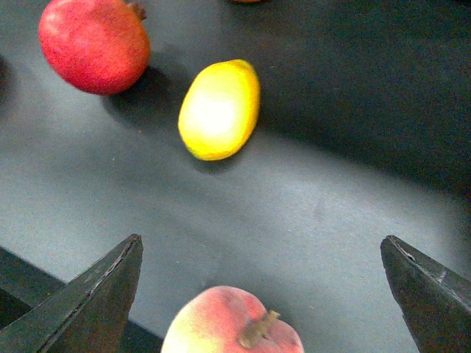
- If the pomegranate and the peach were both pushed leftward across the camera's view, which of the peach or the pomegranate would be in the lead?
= the pomegranate
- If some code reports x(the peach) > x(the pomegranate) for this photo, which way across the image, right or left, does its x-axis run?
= right
